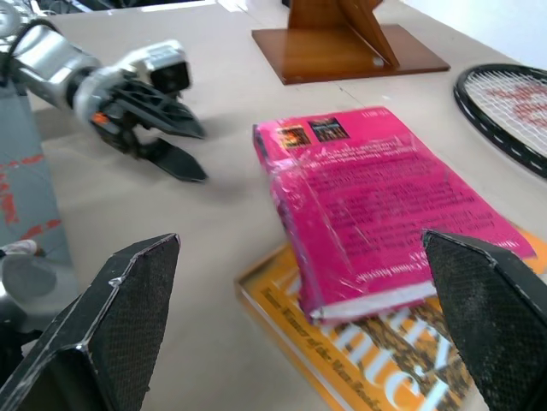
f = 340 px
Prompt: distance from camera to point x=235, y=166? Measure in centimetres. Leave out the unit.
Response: 35.4

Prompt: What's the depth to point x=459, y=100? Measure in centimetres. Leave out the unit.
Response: 47.3

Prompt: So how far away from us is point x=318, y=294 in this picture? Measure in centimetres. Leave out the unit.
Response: 21.9

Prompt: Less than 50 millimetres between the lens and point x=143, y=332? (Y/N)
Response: N

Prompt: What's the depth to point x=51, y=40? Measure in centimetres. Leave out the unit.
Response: 30.8

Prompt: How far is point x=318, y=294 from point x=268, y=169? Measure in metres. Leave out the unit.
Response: 0.121

